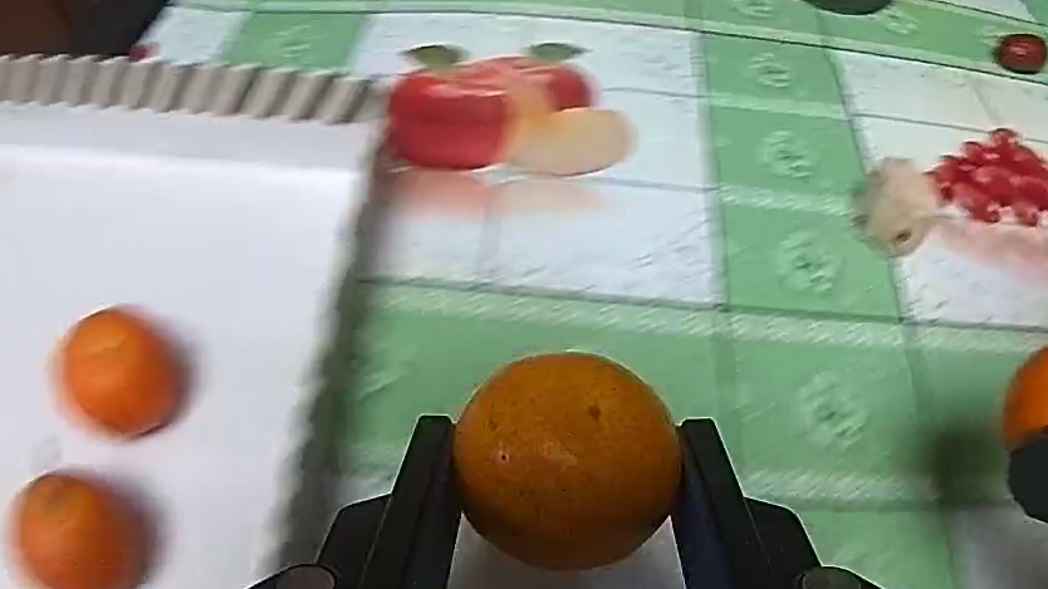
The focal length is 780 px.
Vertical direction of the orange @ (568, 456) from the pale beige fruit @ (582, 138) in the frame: down
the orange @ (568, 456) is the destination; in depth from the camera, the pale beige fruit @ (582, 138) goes closer
